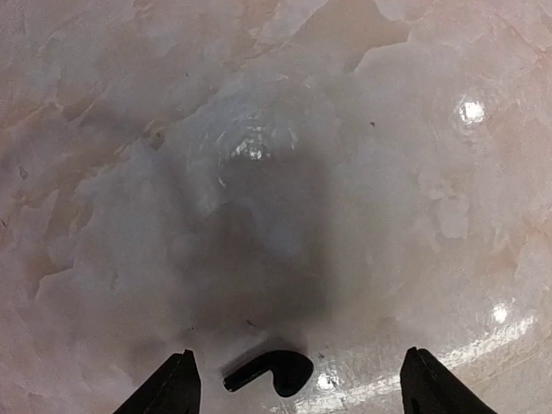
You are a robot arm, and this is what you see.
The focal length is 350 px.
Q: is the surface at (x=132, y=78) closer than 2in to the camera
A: nope
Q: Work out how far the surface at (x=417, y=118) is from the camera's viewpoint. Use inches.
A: 4.6in
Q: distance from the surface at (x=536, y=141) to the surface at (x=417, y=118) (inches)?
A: 2.3in
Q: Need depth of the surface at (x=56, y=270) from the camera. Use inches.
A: 4.6in
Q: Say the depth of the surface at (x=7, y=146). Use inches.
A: 4.4in
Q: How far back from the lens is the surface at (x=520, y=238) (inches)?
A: 4.8in
